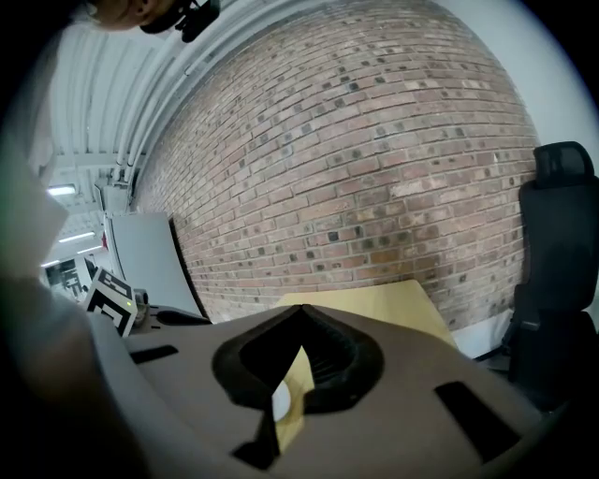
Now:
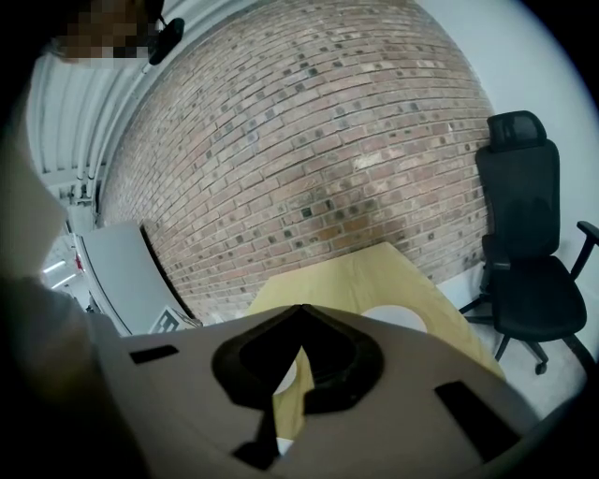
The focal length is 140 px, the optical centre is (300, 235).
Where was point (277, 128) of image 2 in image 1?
[313, 144]
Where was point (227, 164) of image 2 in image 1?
[259, 175]
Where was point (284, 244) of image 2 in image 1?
[304, 264]
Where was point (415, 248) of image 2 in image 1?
[443, 289]
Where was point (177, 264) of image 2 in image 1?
[198, 261]
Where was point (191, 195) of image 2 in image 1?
[220, 200]
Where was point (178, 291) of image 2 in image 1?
[195, 285]
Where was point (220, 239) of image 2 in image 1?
[242, 248]
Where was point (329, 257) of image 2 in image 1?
[350, 286]
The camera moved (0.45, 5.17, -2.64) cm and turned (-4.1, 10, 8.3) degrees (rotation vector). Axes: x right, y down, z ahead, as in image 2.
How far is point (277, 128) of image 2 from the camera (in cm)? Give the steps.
Match in image 1: (313, 144)
Lens distortion: too large to triangulate
Estimated depth ≈ 51.5 cm
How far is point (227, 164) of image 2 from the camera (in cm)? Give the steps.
Match in image 1: (259, 175)
Lens distortion: too large to triangulate
Estimated depth ≈ 59.7 cm
